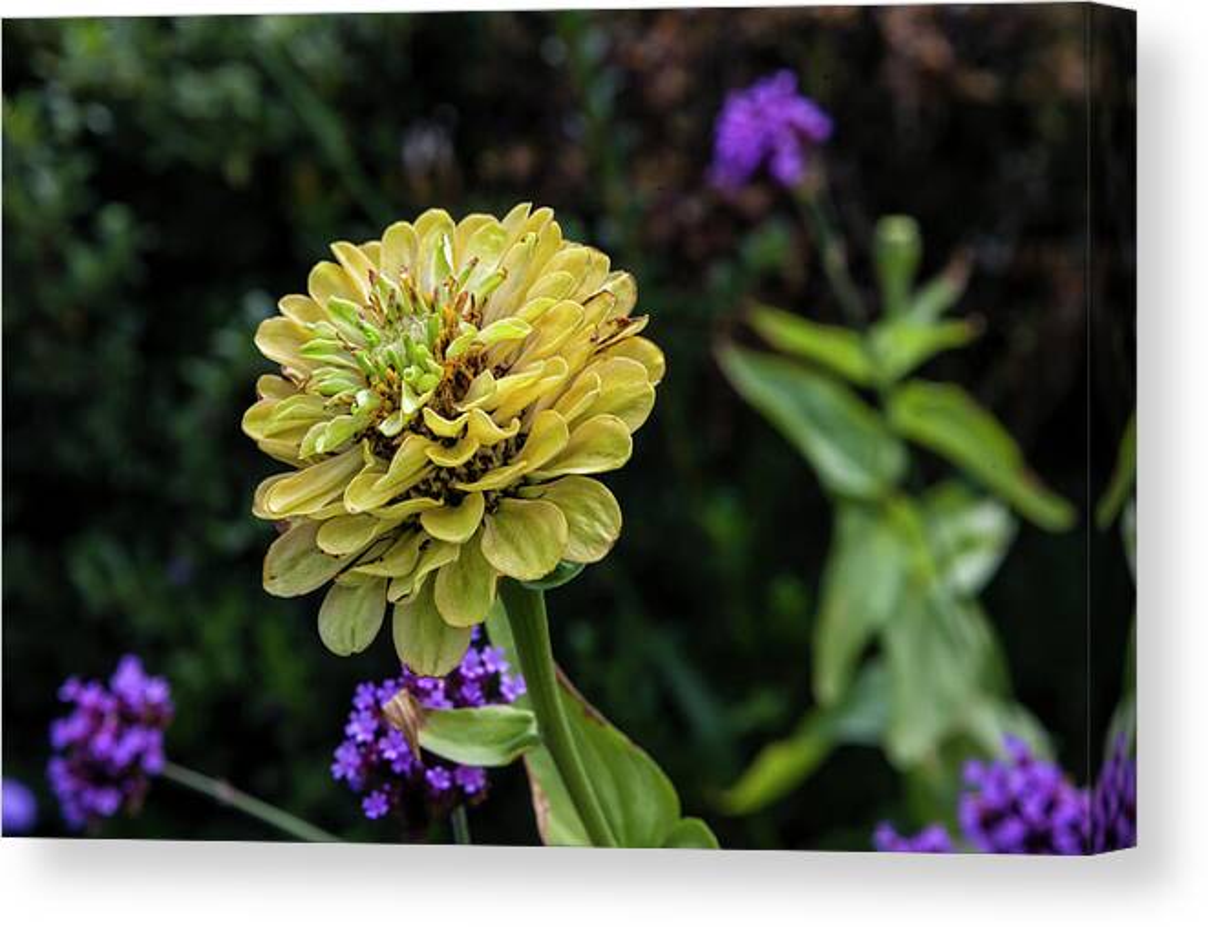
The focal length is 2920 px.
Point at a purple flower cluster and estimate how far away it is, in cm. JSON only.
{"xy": [1035, 809], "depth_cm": 70.4}
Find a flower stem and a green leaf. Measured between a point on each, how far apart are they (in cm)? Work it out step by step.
Flower stem: at (552, 704), depth ≈ 55.7 cm
Green leaf: at (607, 772), depth ≈ 58.8 cm
Offset across the image ≈ 1.9 cm
Depth offset = 58.8 - 55.7 = 3.1 cm
Distance = √(offset across the image² + depth offset²) = √(1.9² + 3.1²) = 3.6 cm
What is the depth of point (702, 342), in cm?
81.1
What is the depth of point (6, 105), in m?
0.786
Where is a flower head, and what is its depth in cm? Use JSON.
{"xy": [445, 425], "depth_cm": 52.9}
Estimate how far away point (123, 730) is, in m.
0.732
